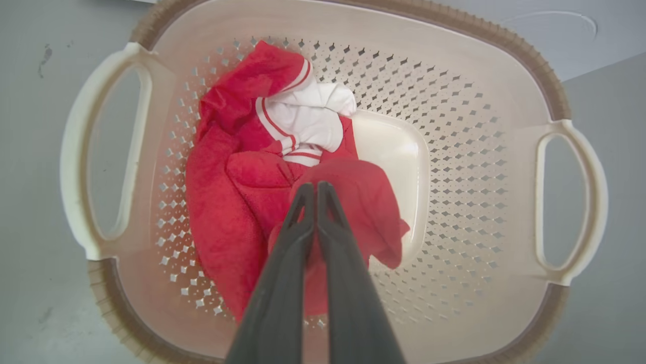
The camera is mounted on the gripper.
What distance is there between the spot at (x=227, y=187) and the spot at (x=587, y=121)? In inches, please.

It's about 20.6 in.

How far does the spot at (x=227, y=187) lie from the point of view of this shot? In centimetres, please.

About 21.6 cm from the camera.

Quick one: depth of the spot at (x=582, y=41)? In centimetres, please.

The spot at (x=582, y=41) sits about 22.8 cm away.

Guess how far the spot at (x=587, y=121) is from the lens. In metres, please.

Estimated at 0.364 m.

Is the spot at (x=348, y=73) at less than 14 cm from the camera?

Nope.

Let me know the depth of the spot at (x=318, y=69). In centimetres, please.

24.2 cm or so.

